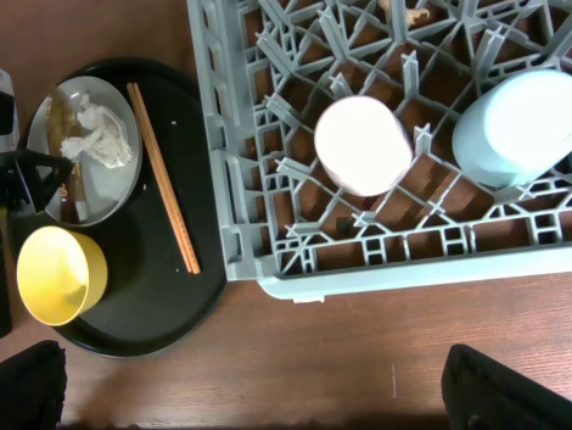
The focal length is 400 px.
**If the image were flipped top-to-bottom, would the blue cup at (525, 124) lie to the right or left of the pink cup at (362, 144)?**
Right.

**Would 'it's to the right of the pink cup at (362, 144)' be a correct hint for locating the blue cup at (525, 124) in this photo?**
Yes.

